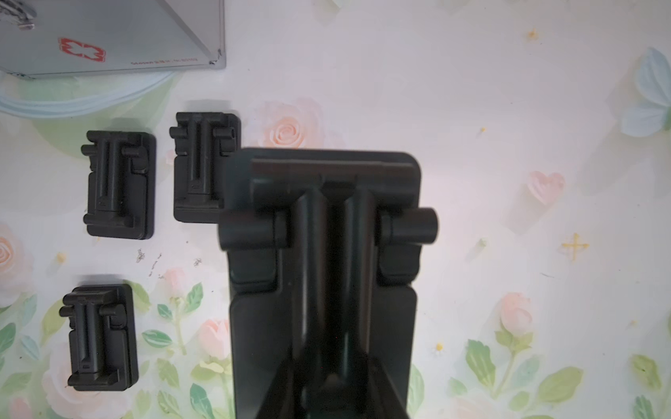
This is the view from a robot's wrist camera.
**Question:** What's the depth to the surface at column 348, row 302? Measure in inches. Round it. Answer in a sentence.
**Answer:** The depth of the surface at column 348, row 302 is 3 in.

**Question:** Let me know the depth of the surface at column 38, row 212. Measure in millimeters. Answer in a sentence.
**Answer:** Along the camera's viewing axis, the surface at column 38, row 212 is 315 mm out.

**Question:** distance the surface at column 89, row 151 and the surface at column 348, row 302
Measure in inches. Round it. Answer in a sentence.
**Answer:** Between the surface at column 89, row 151 and the surface at column 348, row 302, the distance is 14 in.

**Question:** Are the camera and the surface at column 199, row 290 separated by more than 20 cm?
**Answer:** Yes

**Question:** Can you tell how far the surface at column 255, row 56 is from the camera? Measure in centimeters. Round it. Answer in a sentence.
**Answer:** The surface at column 255, row 56 sits 30 cm from the camera.

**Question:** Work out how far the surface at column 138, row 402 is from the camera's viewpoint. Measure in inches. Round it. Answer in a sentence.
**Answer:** The surface at column 138, row 402 lies at roughly 12 in from the camera.

